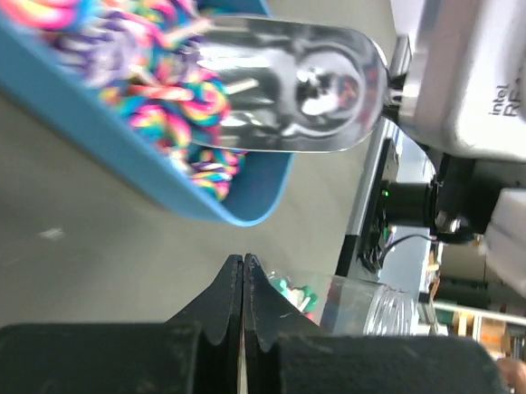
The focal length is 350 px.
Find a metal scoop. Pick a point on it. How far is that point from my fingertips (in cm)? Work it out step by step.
Where the fingertips would meet: pixel (243, 263), depth ≈ 14.9 cm
Metal scoop: pixel (305, 83), depth ≈ 17.6 cm
Ahead = object depth - fingertip depth = 17.6 - 14.9 = 2.7 cm
Right of the fingertips ≈ 3.1 cm
Down from the fingertips ≈ -8.6 cm
Straight-line distance = √(ahead² + right² + down²) = √(2.7² + 3.1² + (-8.6)²) = 9.5 cm
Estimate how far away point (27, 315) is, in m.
0.132
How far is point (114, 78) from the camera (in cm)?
13.2
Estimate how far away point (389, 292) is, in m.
0.228
